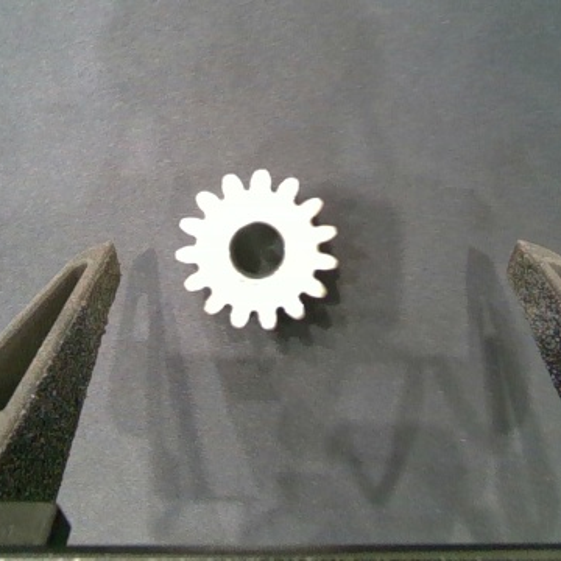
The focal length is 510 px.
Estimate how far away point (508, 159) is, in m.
0.156
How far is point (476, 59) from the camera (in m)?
0.155
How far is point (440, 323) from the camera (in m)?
0.160
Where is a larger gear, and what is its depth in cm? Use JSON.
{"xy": [245, 275], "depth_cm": 13.5}
